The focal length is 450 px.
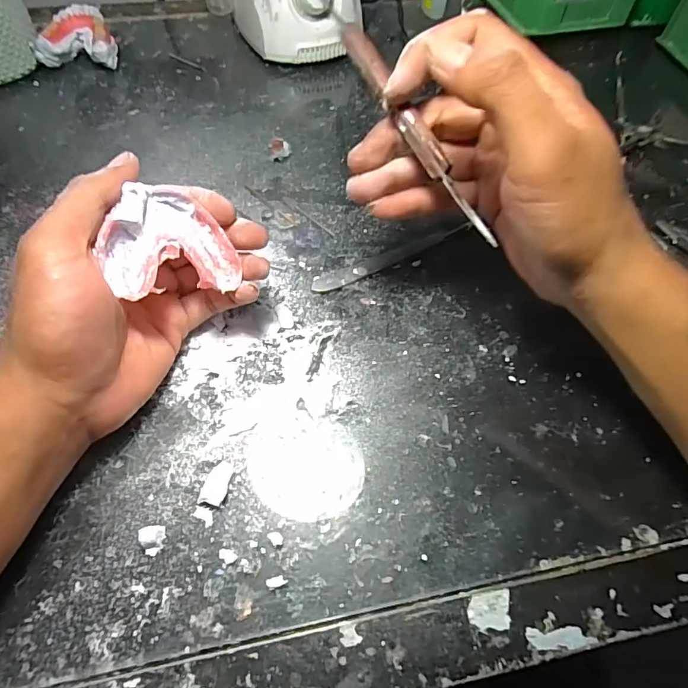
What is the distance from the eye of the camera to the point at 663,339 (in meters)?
0.185

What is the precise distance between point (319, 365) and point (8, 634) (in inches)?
7.39

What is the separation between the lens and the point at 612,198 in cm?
17.9

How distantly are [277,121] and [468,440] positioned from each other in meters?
0.306

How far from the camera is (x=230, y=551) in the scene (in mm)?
215

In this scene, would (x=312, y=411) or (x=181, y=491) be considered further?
(x=312, y=411)

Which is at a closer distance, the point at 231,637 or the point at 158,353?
the point at 231,637

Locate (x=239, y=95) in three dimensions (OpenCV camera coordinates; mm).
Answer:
(-94, -223, 403)

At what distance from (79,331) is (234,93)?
12.14 inches

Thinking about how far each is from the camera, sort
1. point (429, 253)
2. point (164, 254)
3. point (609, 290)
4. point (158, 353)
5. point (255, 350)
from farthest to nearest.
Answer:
point (429, 253)
point (255, 350)
point (158, 353)
point (164, 254)
point (609, 290)

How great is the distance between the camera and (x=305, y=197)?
13.37 inches

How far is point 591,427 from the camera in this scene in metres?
0.253

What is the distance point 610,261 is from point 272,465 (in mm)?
184

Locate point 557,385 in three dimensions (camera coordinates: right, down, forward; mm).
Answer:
(126, 24, 265)

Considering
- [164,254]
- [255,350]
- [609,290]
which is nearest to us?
[609,290]

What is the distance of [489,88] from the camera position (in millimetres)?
165

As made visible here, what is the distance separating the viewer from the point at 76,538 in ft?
0.705

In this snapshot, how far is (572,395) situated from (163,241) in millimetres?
238

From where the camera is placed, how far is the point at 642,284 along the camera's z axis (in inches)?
7.29

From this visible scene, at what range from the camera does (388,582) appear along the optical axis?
21.2 cm

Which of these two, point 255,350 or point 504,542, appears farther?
point 255,350

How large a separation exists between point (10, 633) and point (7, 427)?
95 millimetres

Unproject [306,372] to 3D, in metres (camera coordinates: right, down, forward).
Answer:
(-0.022, 0.017, 0.264)
